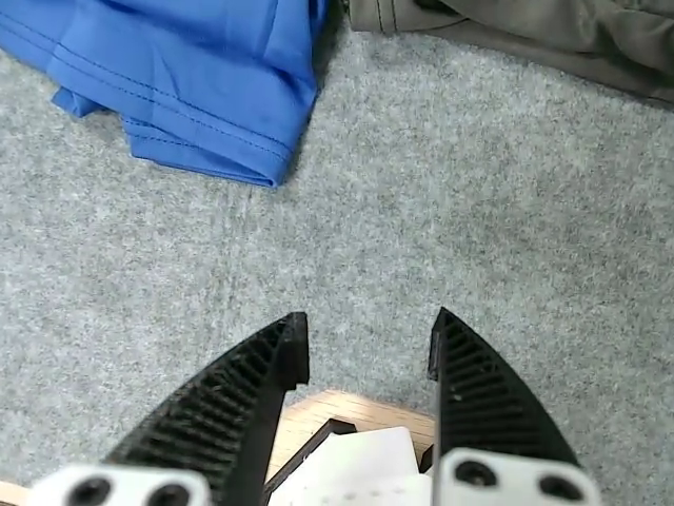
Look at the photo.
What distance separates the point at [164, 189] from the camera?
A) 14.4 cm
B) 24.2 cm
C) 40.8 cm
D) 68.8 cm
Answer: B
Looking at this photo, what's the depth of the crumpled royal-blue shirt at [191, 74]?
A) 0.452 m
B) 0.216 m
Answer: B
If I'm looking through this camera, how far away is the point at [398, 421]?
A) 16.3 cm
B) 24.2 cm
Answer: B
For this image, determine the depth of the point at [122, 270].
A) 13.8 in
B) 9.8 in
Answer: B
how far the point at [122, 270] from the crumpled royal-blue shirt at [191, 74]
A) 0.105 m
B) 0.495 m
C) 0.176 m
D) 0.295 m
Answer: A
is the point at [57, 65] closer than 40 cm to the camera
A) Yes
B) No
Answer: A
